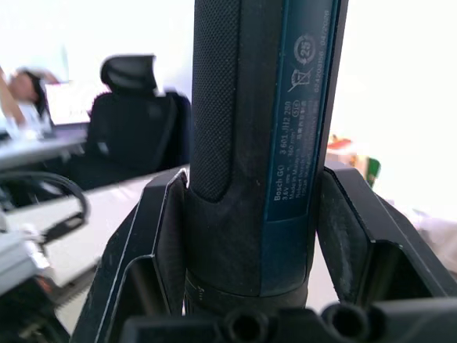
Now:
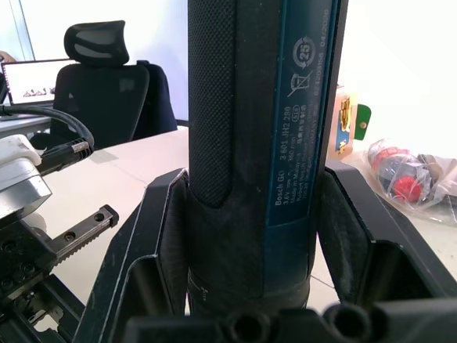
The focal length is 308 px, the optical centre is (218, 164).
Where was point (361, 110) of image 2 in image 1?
[370, 164]
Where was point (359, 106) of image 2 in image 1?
[368, 159]
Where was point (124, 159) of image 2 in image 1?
hidden
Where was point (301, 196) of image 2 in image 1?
on the gripper
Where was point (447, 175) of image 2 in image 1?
[442, 243]
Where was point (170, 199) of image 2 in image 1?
on the gripper
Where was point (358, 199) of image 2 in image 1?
on the gripper
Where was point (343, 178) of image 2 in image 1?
on the gripper
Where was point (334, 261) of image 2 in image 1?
on the gripper
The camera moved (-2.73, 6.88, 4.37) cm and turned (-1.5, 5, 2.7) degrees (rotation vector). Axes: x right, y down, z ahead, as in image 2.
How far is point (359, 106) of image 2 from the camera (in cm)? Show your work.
In image 1: (368, 159)
Lens distortion: small
Corrected for the turn = (368, 159) rotated by (1.5, -5, -2.7) degrees = (336, 145)
Shift in y = 145 − 106 = 39 px
Pixels from centre = 145 − 164 = -19 px
Depth = (focal length × move down − pixels from centre × move ahead) ÷ shift = (308 × 6.88 − (-19) × 4.37) ÷ 39 = (2119.04 − (-83.03)) ÷ 39 = 2202.07 ÷ 39 = 56.5 cm
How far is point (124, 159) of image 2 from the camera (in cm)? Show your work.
In image 1: hidden, so can't triangulate
Estimated depth ≈ 59.9 cm
